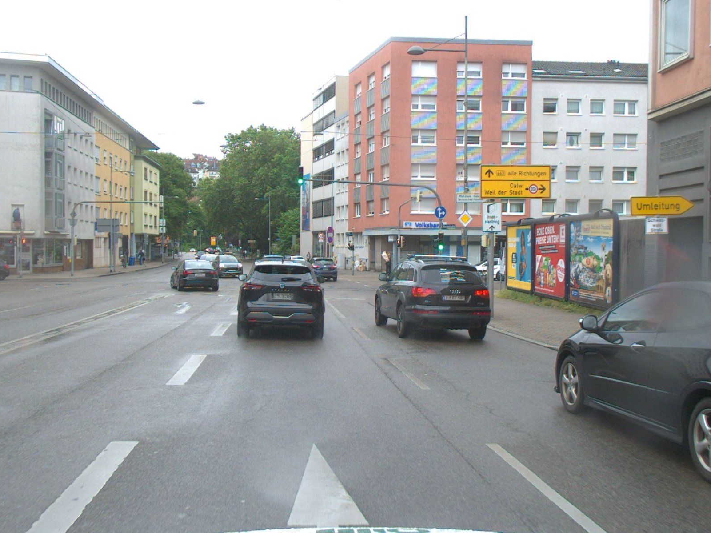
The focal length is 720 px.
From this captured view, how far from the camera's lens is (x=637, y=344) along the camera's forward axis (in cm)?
672

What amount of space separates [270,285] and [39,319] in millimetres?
7980

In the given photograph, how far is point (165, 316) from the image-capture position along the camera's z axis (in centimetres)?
1971

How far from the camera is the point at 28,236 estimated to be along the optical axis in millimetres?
53792

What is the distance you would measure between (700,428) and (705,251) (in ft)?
39.2

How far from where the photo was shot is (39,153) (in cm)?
5391

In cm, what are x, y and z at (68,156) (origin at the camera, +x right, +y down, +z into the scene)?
(-2458, -898, 6074)

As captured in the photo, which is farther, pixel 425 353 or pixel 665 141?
pixel 665 141

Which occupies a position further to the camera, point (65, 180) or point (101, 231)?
point (101, 231)

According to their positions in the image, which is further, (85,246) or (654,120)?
(85,246)

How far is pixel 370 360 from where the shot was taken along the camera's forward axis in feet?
38.6

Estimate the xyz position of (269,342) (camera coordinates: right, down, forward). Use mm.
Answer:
(-1722, 1441, 14294)

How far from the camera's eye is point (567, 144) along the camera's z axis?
63181mm

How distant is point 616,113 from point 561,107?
516 centimetres

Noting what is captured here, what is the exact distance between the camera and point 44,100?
178 feet

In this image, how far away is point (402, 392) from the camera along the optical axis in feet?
29.8

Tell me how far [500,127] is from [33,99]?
37.6m

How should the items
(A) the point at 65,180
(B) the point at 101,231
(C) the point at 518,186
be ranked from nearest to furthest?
(C) the point at 518,186 < (A) the point at 65,180 < (B) the point at 101,231

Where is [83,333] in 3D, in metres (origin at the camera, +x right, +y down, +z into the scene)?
(-5.78, 1.35, 15.10)

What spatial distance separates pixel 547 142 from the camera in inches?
2470

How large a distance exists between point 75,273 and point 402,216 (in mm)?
26813

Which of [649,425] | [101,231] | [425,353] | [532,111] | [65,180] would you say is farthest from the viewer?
[101,231]

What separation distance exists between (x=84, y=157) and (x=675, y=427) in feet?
219
